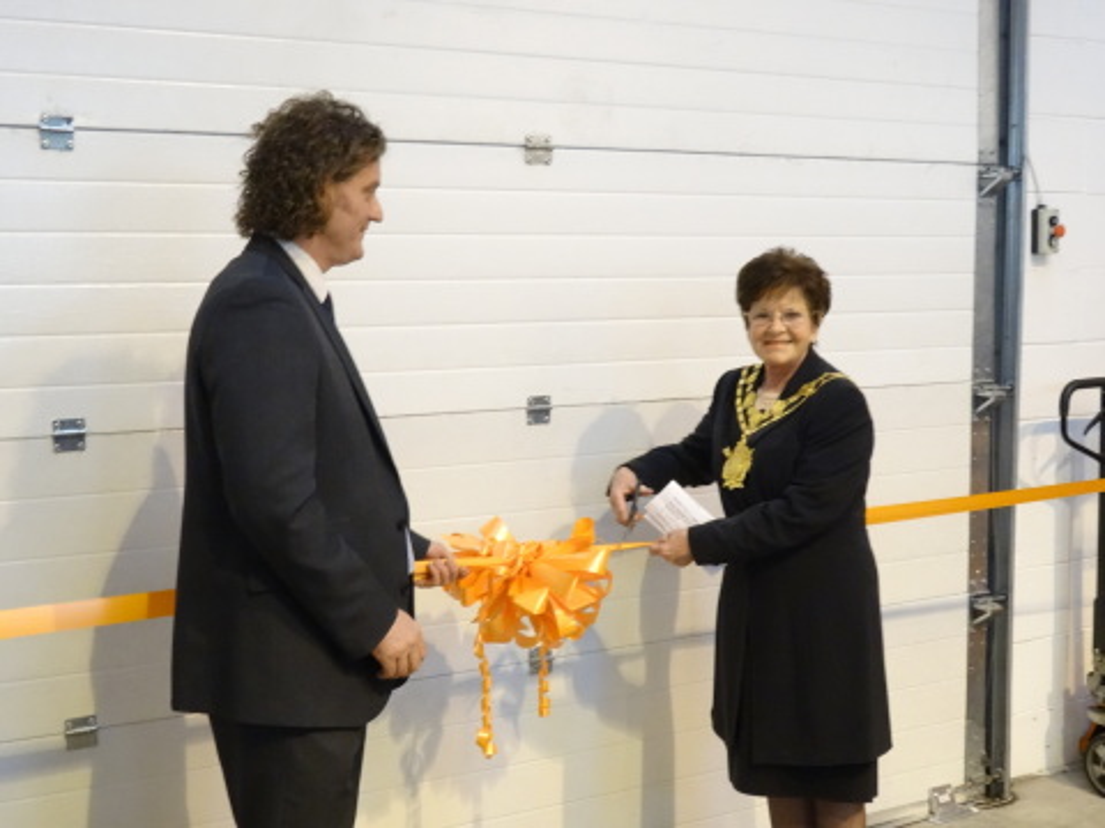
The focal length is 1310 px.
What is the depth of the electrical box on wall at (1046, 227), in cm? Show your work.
Edge pixels: (1043, 204), (1043, 256)
Real span ≈ 16.4 cm
Apparent span = 256 − 204 = 52 px
Distance = focal length × real span / apparent span = 1310 × 16.4 / 52 = 413.2 cm
